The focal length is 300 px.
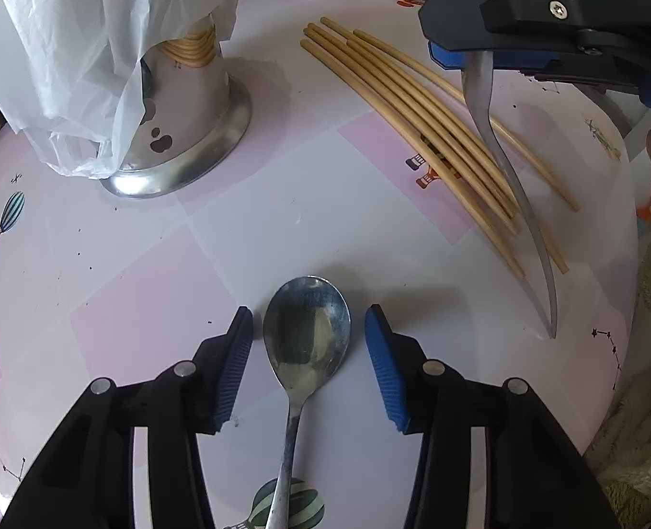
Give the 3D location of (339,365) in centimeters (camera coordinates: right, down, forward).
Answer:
(0.7, 4.4, 12.4)

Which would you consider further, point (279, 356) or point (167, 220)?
point (167, 220)

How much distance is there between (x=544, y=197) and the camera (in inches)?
6.20

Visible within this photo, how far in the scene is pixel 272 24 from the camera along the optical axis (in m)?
0.213

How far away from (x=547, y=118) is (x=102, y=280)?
1.199 ft

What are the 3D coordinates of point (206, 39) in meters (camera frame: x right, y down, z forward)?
(-0.059, -0.112, 0.107)

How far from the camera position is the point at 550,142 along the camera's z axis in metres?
0.177

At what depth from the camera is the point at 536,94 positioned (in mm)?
199

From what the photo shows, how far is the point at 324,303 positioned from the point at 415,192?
81 millimetres

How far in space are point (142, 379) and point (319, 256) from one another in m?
0.108

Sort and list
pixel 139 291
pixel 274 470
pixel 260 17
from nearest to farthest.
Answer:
pixel 274 470, pixel 139 291, pixel 260 17

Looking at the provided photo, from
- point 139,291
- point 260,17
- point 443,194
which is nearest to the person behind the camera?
point 139,291

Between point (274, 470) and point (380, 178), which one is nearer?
point (274, 470)

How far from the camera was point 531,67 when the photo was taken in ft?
0.267

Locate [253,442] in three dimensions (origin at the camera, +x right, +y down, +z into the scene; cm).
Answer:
(-3.1, 8.0, 11.0)

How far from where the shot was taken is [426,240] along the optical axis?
0.475 ft

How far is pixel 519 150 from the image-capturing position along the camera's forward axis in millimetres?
167

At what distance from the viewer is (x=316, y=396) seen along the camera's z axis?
0.119 meters

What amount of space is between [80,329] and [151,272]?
6.0 centimetres

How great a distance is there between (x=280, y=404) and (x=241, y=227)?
87 millimetres

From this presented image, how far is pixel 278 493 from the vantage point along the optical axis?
0.323ft

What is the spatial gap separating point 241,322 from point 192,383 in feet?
0.128

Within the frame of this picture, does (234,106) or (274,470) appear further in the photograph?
(234,106)
